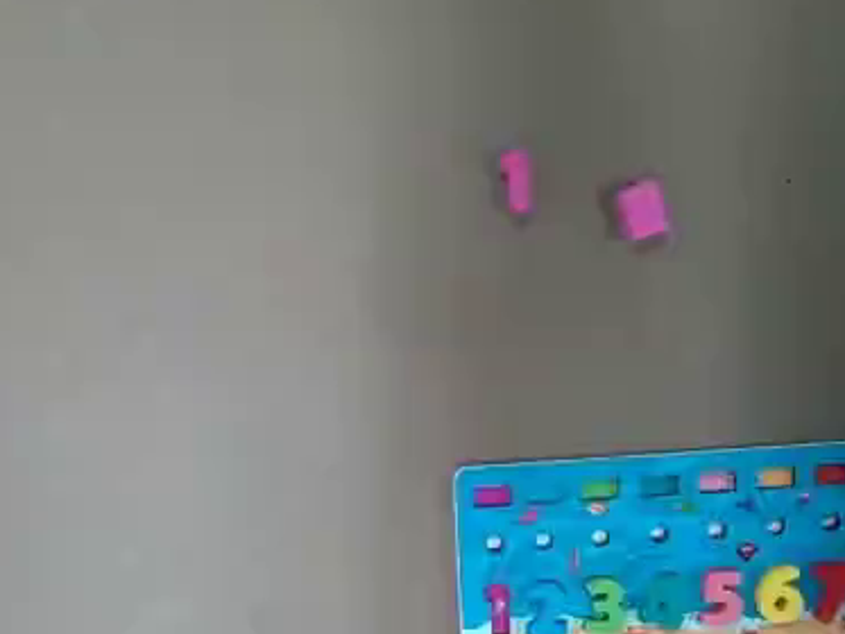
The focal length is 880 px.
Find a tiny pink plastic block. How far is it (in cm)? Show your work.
Location: (642, 211)
Opposite edges: (636, 182), (646, 240)
Span in the image = √((646 - 636)² + (240 - 182)²) = 59 px
Actual span ≈ 3.6 cm
Distance from the camera = focal length · actual span / span in the image = 880 · 3.6 / 59 = 53.7 cm
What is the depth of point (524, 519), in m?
0.585
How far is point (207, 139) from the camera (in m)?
0.558
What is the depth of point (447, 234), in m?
0.563
